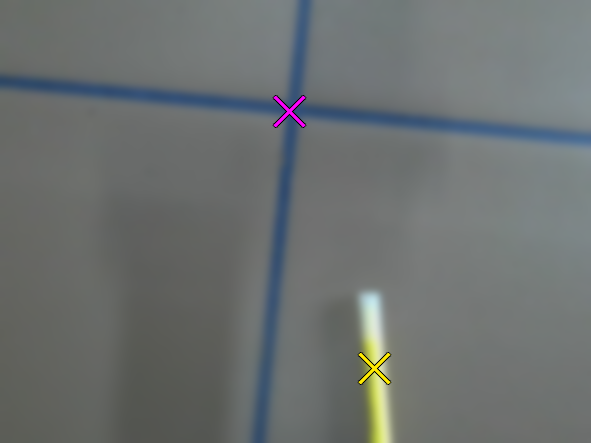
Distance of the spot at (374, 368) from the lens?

33.4 centimeters

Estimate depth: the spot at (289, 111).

34.0 centimeters

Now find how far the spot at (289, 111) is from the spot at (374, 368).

21.4 centimeters

